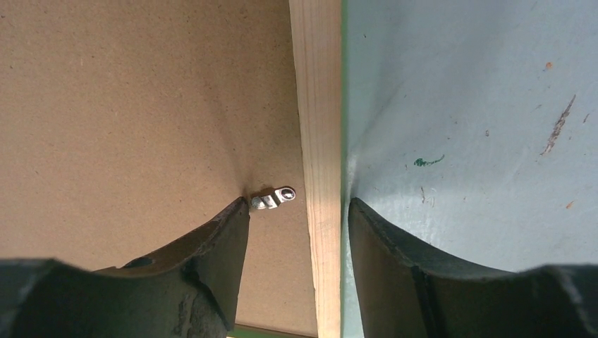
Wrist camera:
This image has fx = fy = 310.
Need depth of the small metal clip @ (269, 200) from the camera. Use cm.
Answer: 14.9
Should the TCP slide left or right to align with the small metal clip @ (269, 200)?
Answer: left
